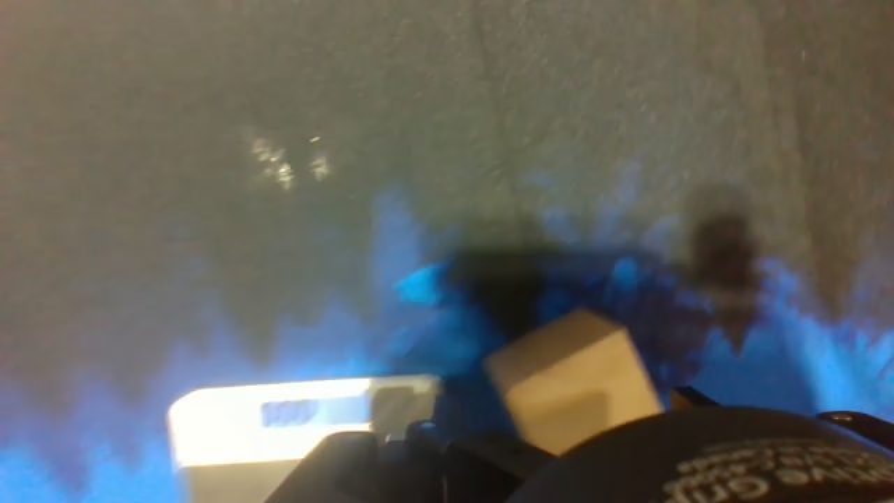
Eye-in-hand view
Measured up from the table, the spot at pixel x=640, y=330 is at 0.0 inches.
